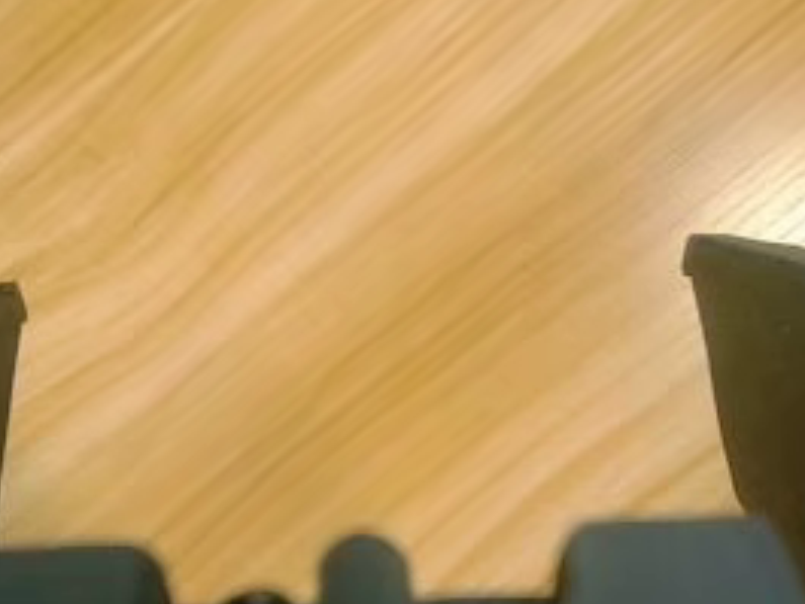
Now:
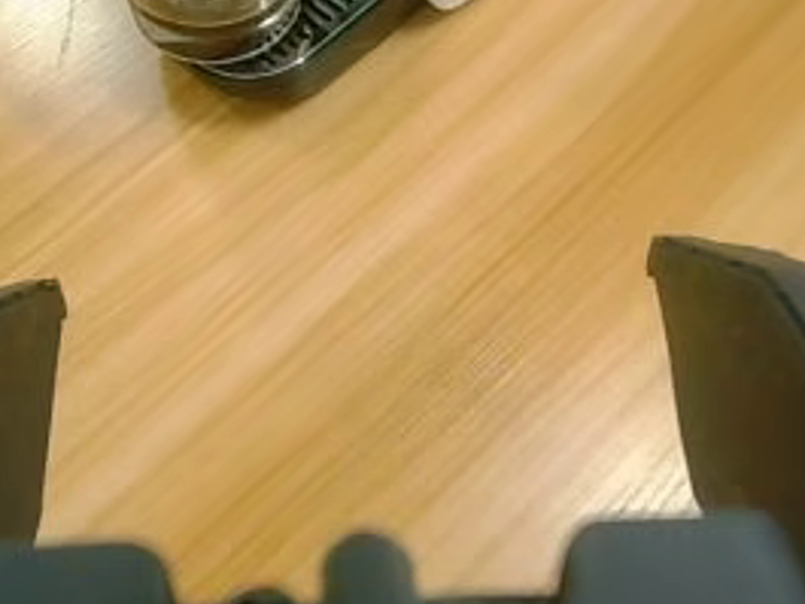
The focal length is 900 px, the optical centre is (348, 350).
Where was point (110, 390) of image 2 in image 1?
[317, 136]
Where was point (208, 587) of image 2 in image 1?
[413, 360]
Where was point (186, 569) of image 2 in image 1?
[393, 339]
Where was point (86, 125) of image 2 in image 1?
out of view
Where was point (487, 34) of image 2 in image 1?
out of view
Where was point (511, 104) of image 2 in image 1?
out of view
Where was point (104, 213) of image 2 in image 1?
out of view
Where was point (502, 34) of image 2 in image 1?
out of view
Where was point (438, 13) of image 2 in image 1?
out of view
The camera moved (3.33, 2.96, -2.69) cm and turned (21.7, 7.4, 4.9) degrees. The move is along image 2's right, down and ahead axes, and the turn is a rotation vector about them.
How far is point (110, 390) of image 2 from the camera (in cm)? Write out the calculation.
Same point in image 1: (317, 136)
Lens distortion: small
Corrected for the turn = (317, 136) rotated by (-21.7, -7.4, -4.9) degrees = (196, 490)
Disparity in y = 490 − 390 = 100 px
Pixels from centre = 490 − 350 = 140 px
Depth = (focal length × move down − pixels from centre × move ahead) ÷ disparity = (900 × 2.96 − 140 × (-2.69)) ÷ 100 = (2664 − (-376.6)) ÷ 100 = 3040.6 ÷ 100 = 30.4 cm
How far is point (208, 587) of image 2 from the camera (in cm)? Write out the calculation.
Same point in image 1: (413, 360)
Lens distortion: small
Corrected for the turn = (413, 360) rotated by (-21.7, -7.4, -4.9) degrees = (312, 719)
Disparity in y = 719 − 587 = 132 px
Pixels from centre = 719 − 350 = 369 px
Depth = (focal length × move down − pixels from centre × move ahead) ÷ disparity = (900 × 2.96 − 369 × (-2.69)) ÷ 132 = (2664 − (-992.61)) ÷ 132 = 3656.61 ÷ 132 = 27.7 cm
